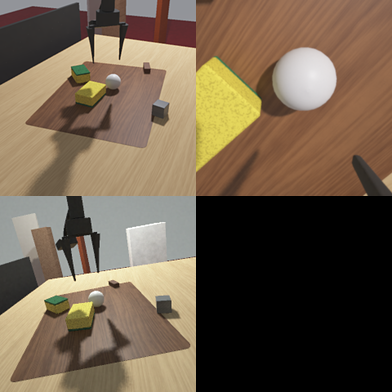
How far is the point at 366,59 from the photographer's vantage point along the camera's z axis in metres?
0.23

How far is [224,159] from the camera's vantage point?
0.26m

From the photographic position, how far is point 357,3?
0.676ft

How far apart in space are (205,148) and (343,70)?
16.0 centimetres

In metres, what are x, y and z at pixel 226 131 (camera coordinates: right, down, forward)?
(-0.064, 0.033, 0.198)

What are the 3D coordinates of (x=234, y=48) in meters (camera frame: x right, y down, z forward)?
(-0.060, -0.049, 0.209)

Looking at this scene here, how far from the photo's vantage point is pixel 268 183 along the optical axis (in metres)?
0.28

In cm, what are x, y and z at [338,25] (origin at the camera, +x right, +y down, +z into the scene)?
(4.2, -6.9, 21.2)

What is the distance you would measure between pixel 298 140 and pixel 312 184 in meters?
0.07

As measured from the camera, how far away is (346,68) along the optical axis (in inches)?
9.00

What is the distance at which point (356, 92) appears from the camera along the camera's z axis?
24.0cm

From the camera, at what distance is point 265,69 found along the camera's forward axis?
0.722ft

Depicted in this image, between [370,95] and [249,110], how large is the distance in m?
0.13

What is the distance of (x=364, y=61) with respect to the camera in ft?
0.75

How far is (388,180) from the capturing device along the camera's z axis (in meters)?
0.29
